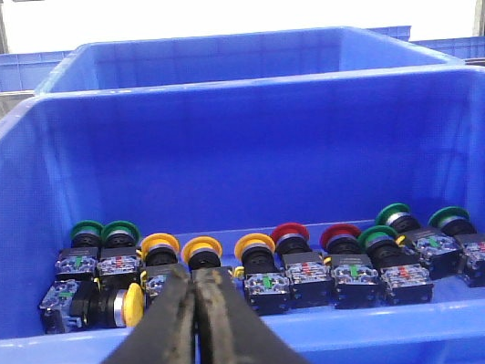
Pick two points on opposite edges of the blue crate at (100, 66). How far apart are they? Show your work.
True size ≈ 42.0 cm
Opposite edges: (54, 69), (410, 44)
Apparent size = √((410 - 54)² + (69 - 44)²) = 357 px
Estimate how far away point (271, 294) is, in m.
0.359
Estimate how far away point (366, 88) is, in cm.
41.6
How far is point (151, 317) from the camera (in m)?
0.088
